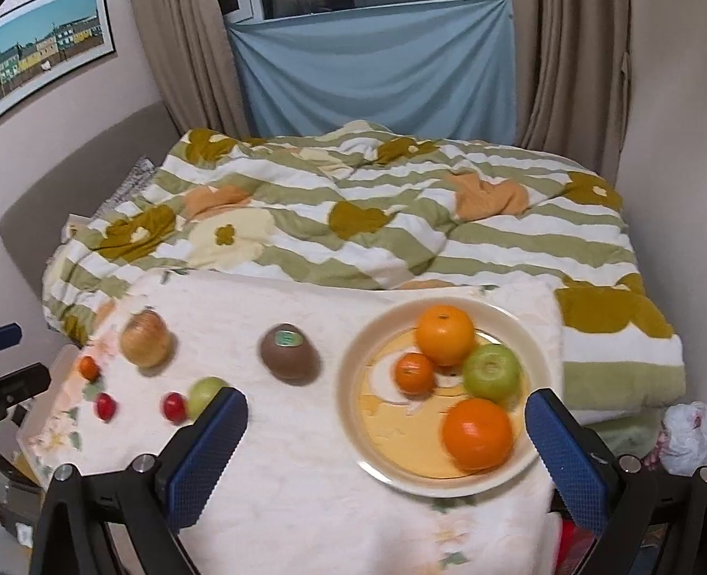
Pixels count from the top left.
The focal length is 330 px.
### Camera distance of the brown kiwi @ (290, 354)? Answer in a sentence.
In camera coordinates, the brown kiwi @ (290, 354) has a depth of 31 centimetres.

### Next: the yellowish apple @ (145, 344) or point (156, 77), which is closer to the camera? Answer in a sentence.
Between the yellowish apple @ (145, 344) and point (156, 77), the one that comes first in depth is the yellowish apple @ (145, 344).

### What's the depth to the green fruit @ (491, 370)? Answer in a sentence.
The picture puts the green fruit @ (491, 370) at a depth of 24 centimetres.

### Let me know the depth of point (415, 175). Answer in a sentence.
Relative to the camera, point (415, 175) sits at a depth of 96 centimetres.

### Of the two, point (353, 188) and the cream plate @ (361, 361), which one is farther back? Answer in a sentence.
Of point (353, 188) and the cream plate @ (361, 361), the one sitting further away is point (353, 188).

